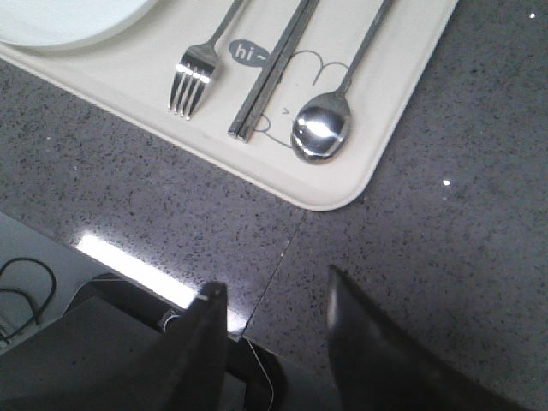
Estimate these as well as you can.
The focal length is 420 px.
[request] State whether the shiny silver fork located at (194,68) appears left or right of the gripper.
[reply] left
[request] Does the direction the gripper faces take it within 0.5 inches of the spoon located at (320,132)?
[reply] no
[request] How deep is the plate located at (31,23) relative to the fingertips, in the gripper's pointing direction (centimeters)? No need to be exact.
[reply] 23 centimeters
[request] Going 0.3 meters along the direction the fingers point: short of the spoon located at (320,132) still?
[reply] no
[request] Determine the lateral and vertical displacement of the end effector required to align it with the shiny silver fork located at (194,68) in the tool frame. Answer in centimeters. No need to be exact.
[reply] 6 centimeters left / 5 centimeters up
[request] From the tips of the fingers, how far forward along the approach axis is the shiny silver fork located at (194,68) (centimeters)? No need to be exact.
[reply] 20 centimeters
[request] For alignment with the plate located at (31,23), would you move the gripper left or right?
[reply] left
